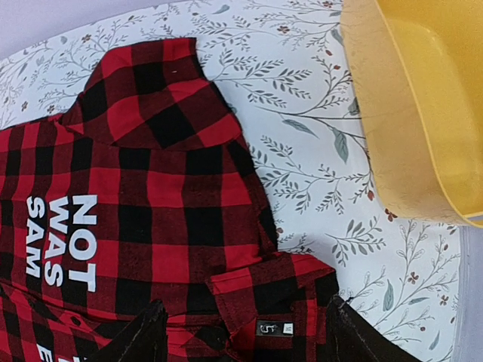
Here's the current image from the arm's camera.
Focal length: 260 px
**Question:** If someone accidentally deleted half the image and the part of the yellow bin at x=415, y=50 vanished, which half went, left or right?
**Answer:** Right

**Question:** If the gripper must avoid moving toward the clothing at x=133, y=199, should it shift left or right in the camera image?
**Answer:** Right

